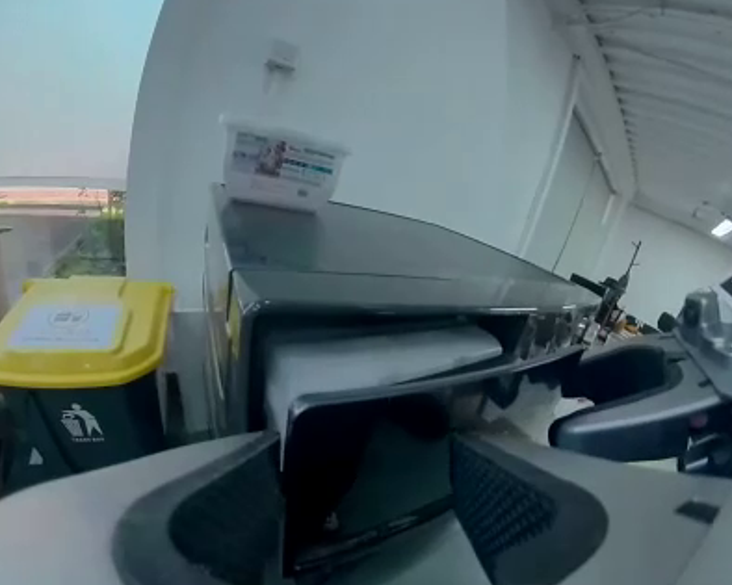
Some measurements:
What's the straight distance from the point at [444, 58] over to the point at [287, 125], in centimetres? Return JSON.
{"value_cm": 75.4}
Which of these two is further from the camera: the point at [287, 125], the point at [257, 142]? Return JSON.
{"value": "point at [287, 125]"}
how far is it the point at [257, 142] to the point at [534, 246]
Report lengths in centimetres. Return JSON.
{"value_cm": 297.2}
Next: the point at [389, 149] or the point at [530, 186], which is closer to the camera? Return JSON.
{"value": "point at [389, 149]"}
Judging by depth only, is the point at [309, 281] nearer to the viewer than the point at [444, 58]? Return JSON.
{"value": true}
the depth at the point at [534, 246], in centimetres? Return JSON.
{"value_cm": 260.0}
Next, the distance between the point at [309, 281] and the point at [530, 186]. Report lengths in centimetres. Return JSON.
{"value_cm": 216.9}
